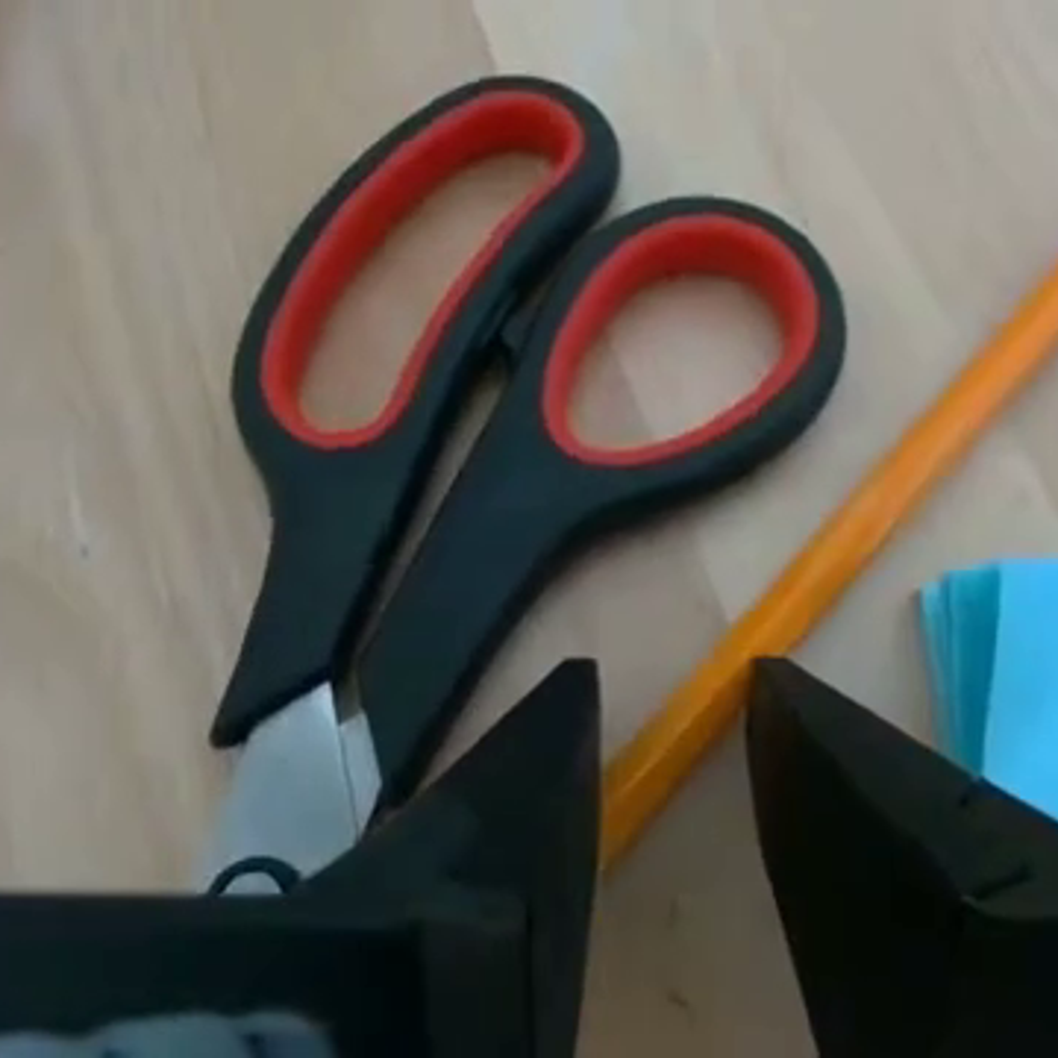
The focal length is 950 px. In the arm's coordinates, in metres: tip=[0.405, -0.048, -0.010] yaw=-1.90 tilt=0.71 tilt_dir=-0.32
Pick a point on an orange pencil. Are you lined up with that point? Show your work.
Orange pencil: at (648, 768)
Where the gripper would land, going straight down: (667, 698)
Offset right in the picture ≈ -0.002 m
Offset up in the picture ≈ -0.008 m
Picture right, in the arm's axes = (cos(yaw), sin(yaw)) = (cos(-1.90), sin(-1.90)) = (-0.323, -0.946)
Picture up, in the arm's axes = (-sin(yaw), cos(yaw)) = (0.946, -0.323)
Move = offset right * picture right + offset up * picture up = -0.002 * (-0.323, -0.946) + (-0.008) * (0.946, -0.323) = (-0.007, 0.004) m
Target = tip + move = (0.405, -0.048) + (-0.007, 0.004) = (0.398, -0.044) m
Distance to move = sqrt((-0.007)^2 + 0.004^2) = 0.008 m
Lined up (within 0.02 m)? 0.008 < 0.02, so yes
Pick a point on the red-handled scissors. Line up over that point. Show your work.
Red-handled scissors: at (551, 489)
Where the gripper would land, going straight down: (667, 698)
Offset right in the picture ≈ -0.013 m
Offset up in the picture ≈ 0.024 m
Picture right, in the arm's axes = (cos(yaw), sin(yaw)) = (cos(-1.90), sin(-1.90)) = (-0.323, -0.946)
Picture up, in the arm's axes = (-sin(yaw), cos(yaw)) = (0.946, -0.323)
Move = offset right * picture right + offset up * picture up = -0.013 * (-0.323, -0.946) + 0.024 * (0.946, -0.323) = (0.027, 0.005) m
Target = tip + move = (0.405, -0.048) + (0.027, 0.005) = (0.432, -0.043) m
Distance to move = sqrt(0.027^2 + 0.005^2) = 0.027 m
Already lined up (within 0.02 m)? 0.027 >= 0.02, so no
